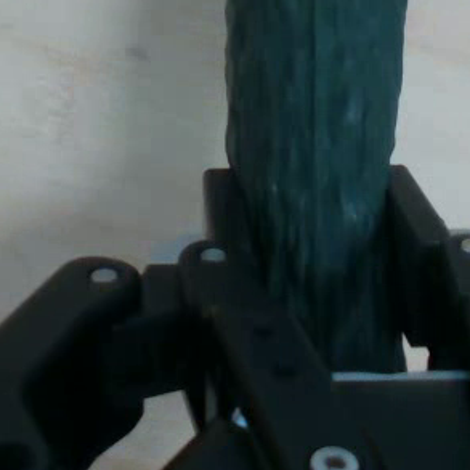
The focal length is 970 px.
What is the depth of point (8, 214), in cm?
24.1
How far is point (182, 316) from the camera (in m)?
0.143
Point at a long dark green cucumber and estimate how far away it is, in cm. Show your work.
Position in the image: (316, 7)
Opposite edges: (227, 46), (401, 49)
Apparent size = sqrt((401 - 227)^2 + (49 - 46)^2) = 174 px
Real size: about 3.2 cm
Depth = focal length * real size / apparent size = 970 * 3.2 / 174 = 17.8 cm
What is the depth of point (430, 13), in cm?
25.1
